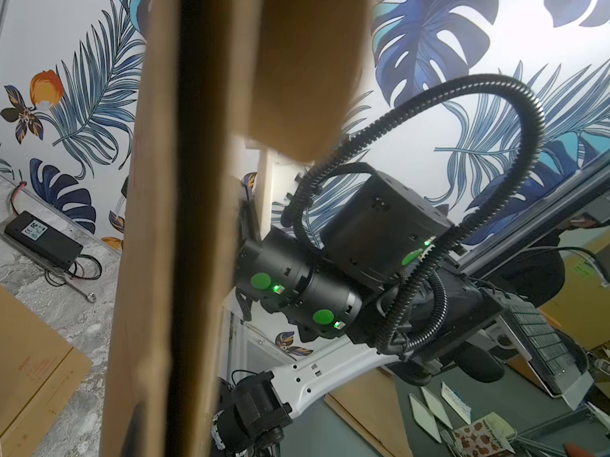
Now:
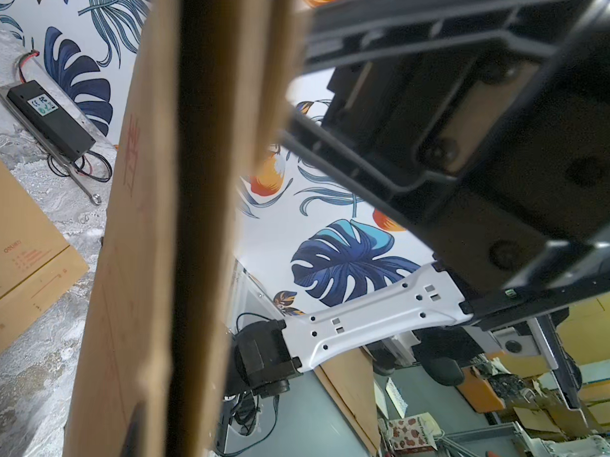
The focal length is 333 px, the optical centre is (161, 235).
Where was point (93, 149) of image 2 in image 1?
[83, 252]
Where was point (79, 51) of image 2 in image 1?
[59, 171]
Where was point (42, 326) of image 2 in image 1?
[59, 428]
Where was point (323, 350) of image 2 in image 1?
[307, 393]
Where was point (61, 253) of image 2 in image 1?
[67, 356]
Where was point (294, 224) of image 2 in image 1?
hidden
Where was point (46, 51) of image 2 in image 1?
[32, 177]
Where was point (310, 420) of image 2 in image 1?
[332, 456]
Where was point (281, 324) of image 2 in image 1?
[270, 375]
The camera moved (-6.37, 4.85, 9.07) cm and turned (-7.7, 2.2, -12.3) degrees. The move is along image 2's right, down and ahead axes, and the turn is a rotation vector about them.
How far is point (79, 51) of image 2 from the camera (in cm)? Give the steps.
Match in image 1: (59, 171)
Lens distortion: small, but non-square pixels can throw off triangulation
Depth by eye: about 67.7 cm
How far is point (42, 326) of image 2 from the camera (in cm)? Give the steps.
Match in image 1: (59, 428)
Lens distortion: small, but non-square pixels can throw off triangulation
Depth by eye: about 39.0 cm
